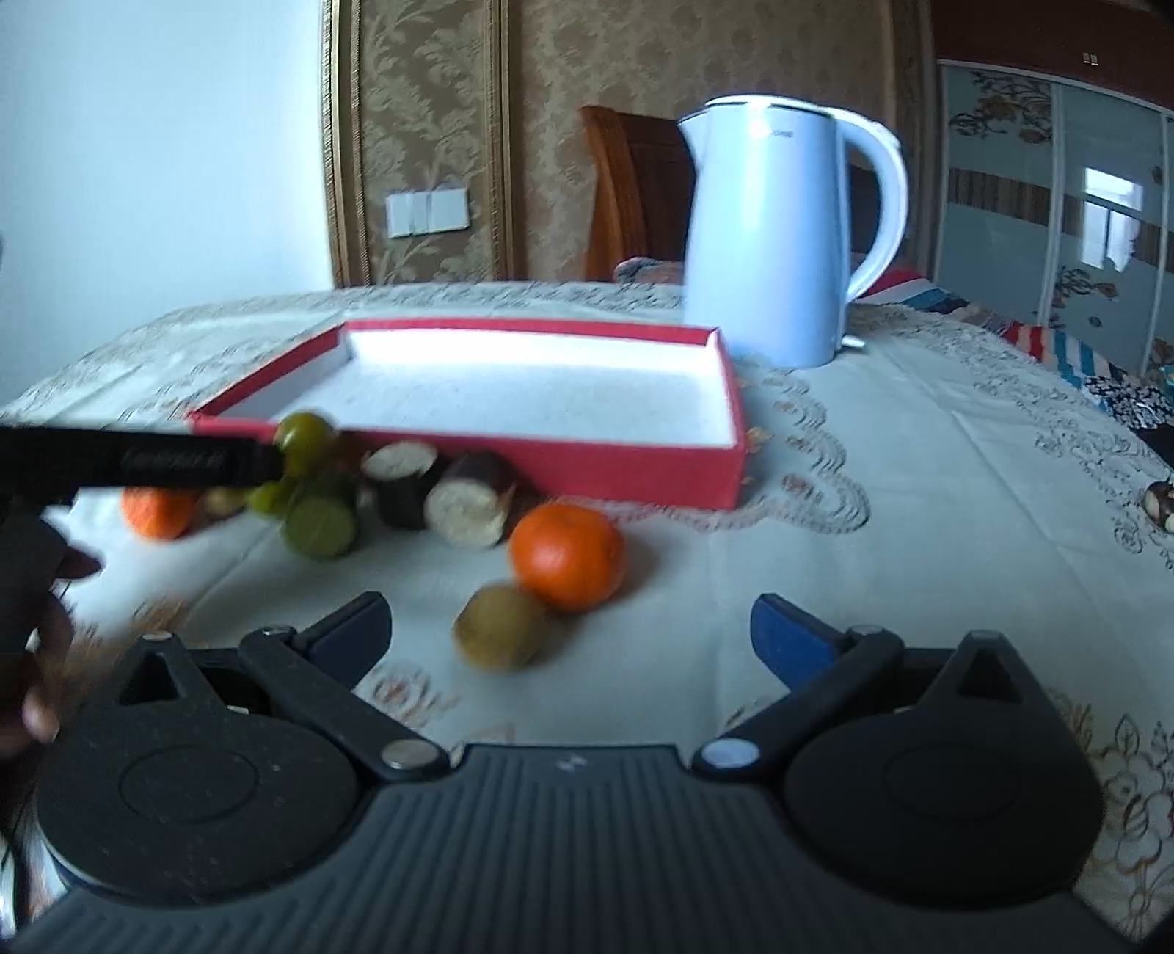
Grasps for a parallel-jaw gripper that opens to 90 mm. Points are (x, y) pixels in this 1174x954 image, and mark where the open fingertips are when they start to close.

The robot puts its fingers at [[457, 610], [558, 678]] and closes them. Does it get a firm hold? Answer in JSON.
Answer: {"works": true}

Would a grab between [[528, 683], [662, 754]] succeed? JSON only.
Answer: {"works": false, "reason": "misses"}

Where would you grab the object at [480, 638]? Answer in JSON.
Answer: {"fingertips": [[429, 602], [586, 696]]}

